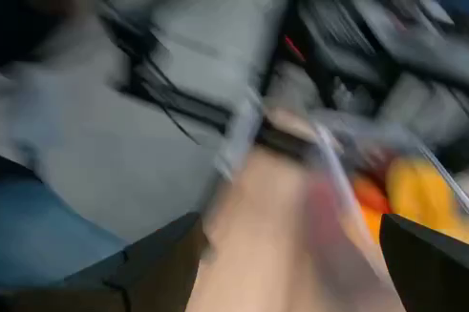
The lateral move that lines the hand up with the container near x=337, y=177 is 7.3 centimetres to the right.
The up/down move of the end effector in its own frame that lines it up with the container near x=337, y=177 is 7.2 centimetres down.
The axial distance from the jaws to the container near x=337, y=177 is 23.1 centimetres.
